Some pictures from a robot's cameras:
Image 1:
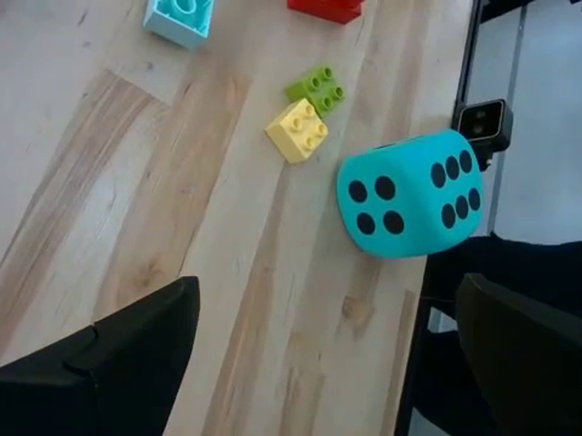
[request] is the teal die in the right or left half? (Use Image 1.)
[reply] right
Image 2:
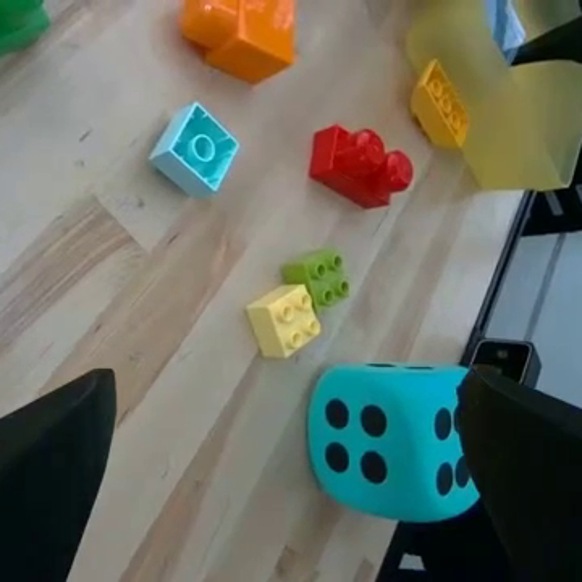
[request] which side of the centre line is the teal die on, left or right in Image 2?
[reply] right
